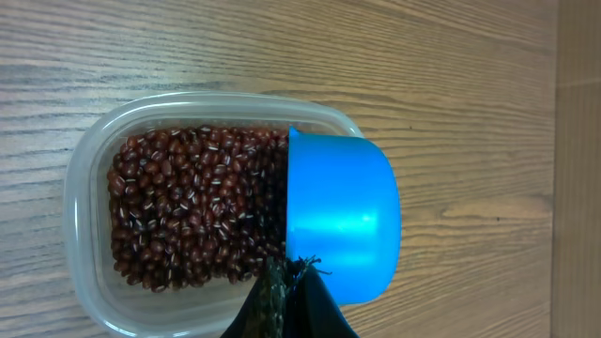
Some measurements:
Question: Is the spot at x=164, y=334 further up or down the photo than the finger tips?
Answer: down

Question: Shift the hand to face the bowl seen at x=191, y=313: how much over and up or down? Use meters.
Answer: left by 0.057 / down by 0.067

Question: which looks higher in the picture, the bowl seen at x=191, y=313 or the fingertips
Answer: the fingertips

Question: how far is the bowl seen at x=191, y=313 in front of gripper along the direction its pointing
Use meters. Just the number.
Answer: 0.043

